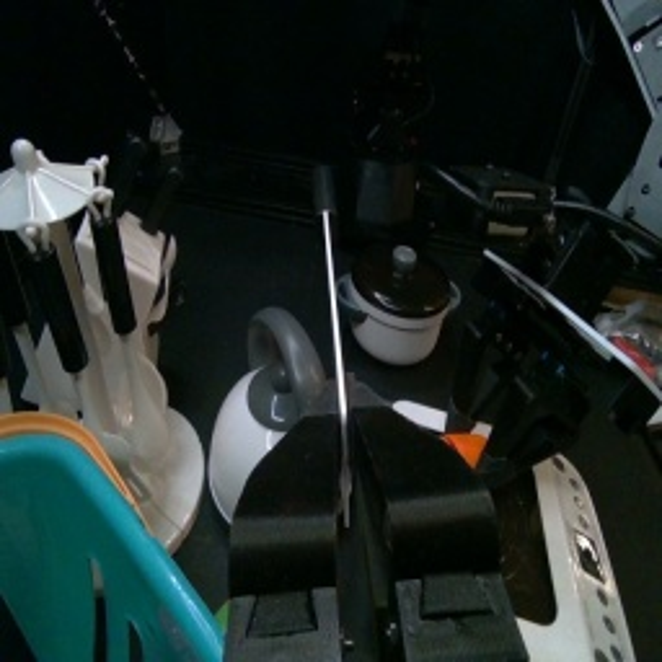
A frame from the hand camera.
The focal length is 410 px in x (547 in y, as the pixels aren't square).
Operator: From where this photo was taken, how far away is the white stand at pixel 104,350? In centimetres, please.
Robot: Roughly 27.0 cm from the viewpoint.
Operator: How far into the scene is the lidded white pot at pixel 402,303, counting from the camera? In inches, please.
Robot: Around 16.0 in.
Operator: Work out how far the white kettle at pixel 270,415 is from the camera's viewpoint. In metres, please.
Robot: Depth: 0.289 m.
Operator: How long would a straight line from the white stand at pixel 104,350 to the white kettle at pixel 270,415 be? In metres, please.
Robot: Looks like 0.116 m.
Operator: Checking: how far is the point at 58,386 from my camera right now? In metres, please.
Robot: It's 0.290 m away.
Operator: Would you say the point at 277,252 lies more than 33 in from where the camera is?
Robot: no
